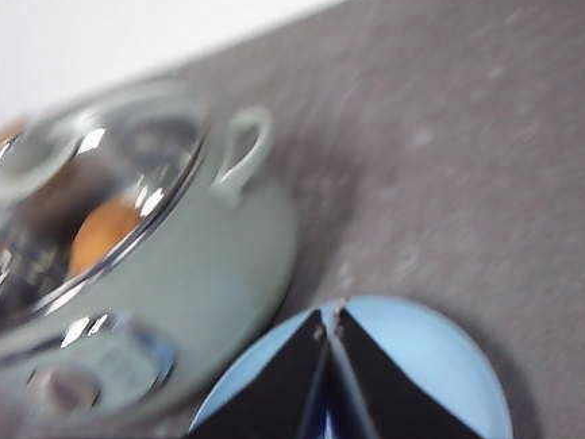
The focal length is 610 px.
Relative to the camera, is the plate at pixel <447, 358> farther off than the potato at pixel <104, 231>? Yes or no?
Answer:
no
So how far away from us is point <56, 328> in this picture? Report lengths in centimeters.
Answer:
35 cm
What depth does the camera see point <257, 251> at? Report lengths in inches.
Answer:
16 in
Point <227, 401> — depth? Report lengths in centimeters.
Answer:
9 cm
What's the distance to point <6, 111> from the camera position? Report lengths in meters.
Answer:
1.04 m
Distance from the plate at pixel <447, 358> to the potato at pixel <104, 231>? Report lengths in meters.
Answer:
0.25 m
